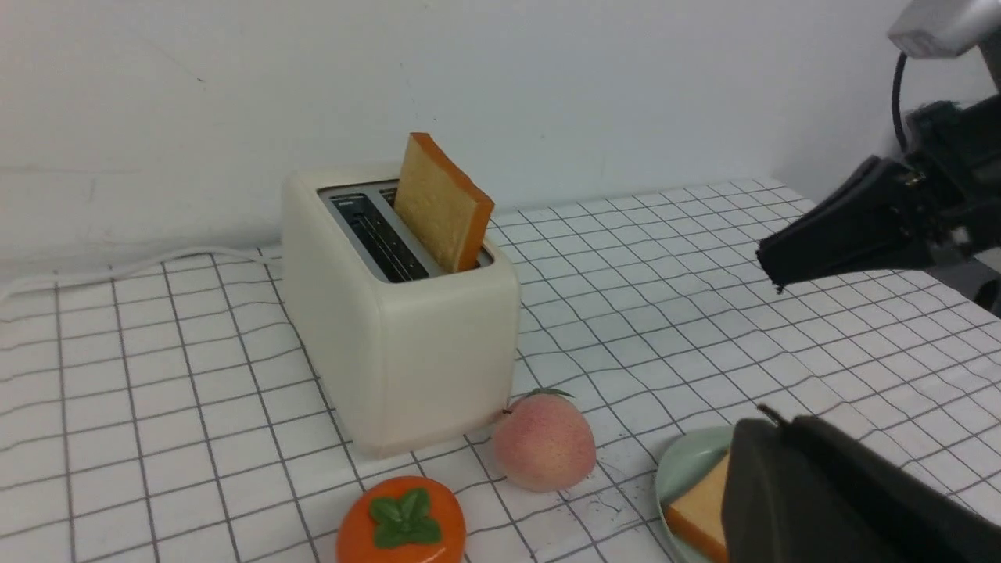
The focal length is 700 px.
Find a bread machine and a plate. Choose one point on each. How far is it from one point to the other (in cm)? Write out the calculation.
Bread machine: at (404, 325), depth ≈ 47.4 cm
Plate: at (693, 454), depth ≈ 63.7 cm
Difference in the image plane ≈ 26.7 cm
Depth difference = 63.7 - 47.4 = 16.3 cm
Total distance = √(difference in the image plane² + depth difference²) = √(26.7² + 16.3²) = 31.3 cm
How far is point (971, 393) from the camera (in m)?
0.801
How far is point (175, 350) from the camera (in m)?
0.642
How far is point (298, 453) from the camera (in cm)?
56.5
